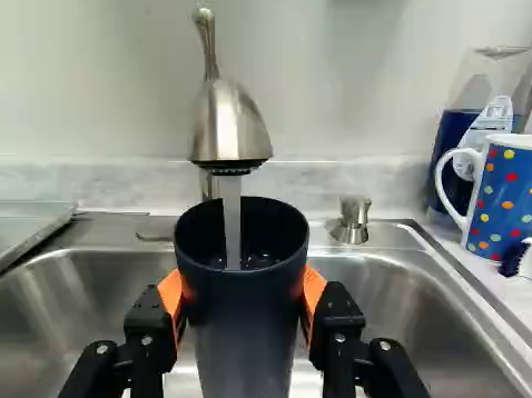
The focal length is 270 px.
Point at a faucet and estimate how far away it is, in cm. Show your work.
Position in the image: (350, 228)
Endpoints: (346, 242), (350, 196)
Apparent span = √((350 - 346)² + (242 - 196)²) = 46 px
Actual span ≈ 6.6 cm
Depth = focal length × actual span / apparent span = 270 × 6.6 / 46 = 38.7 cm
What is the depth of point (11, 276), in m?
0.344
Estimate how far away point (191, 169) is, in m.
0.457
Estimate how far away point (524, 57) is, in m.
0.321
